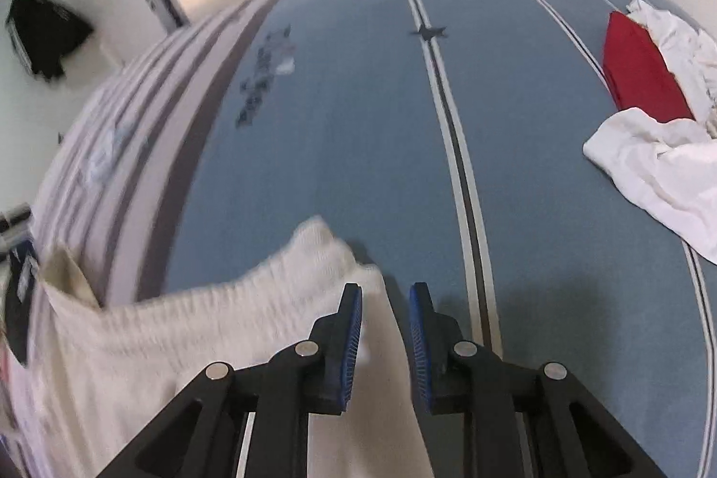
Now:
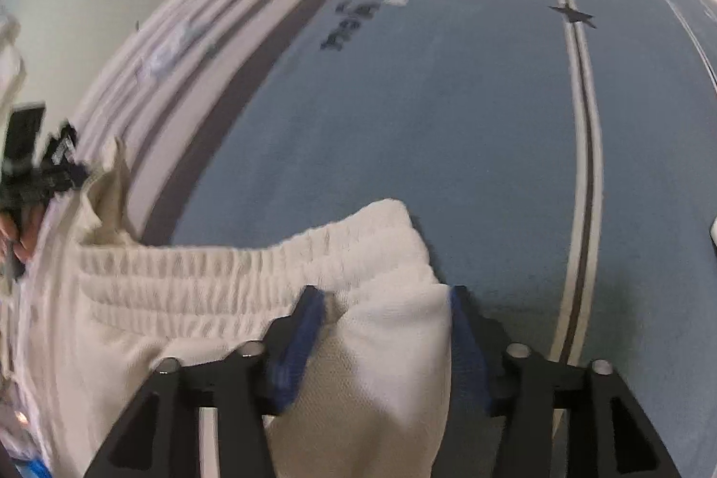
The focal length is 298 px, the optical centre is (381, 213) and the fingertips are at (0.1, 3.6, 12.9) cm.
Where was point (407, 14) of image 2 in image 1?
[297, 77]
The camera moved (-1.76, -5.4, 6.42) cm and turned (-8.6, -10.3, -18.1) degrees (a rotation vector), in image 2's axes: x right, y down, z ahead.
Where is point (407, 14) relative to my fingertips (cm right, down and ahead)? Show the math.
In image 1: (297, 77)
Lens distortion: too large to triangulate
Estimated depth ≈ 19.4 cm
Right of the camera ≈ 2.0 cm
Down from the camera ≈ -15.6 cm
From the fingertips = (right, down, depth) - fingertips = (2.0, -15.6, 19.4) - (0.1, 3.6, 12.9) = (1.9, -19.2, 6.5) cm
Between the fingers? no
